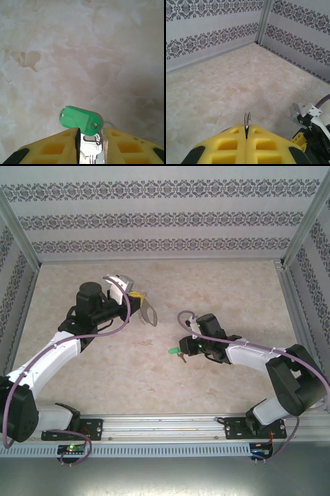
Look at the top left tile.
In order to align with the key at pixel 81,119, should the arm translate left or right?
left
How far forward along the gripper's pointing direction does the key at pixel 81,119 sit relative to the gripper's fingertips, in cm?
4.0 centimetres
